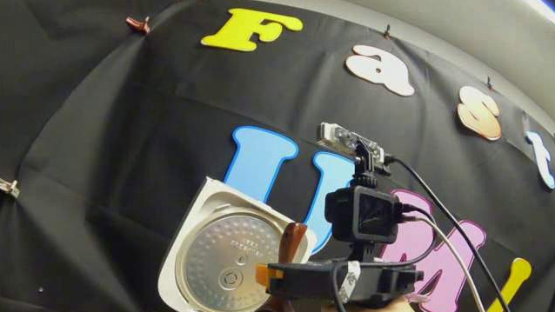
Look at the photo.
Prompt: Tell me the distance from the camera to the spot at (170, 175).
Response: about 63.4 cm

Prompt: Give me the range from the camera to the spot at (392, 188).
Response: about 66.1 cm

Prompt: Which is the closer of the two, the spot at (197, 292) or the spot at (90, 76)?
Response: the spot at (197, 292)

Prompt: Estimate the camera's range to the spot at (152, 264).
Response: about 56.3 cm

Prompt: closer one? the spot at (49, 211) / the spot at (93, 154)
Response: the spot at (49, 211)

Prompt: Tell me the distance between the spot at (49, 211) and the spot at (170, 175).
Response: about 33.6 cm

